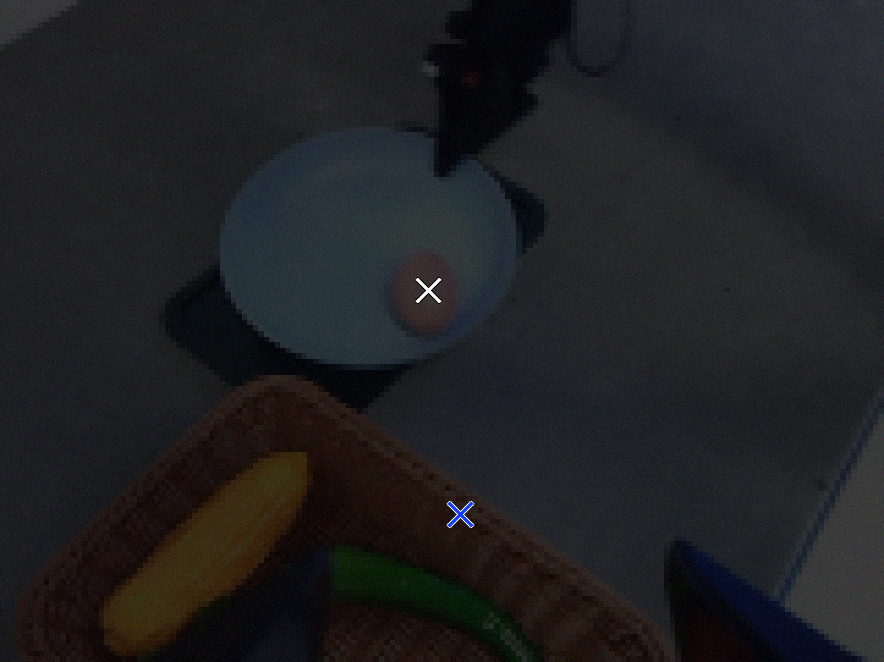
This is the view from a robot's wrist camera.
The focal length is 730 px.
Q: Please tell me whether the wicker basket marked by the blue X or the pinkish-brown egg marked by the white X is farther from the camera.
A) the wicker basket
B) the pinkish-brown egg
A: B
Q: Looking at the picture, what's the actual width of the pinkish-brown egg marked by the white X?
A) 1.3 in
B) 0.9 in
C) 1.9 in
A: C
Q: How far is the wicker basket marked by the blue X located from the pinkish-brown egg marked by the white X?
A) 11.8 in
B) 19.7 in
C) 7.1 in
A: C
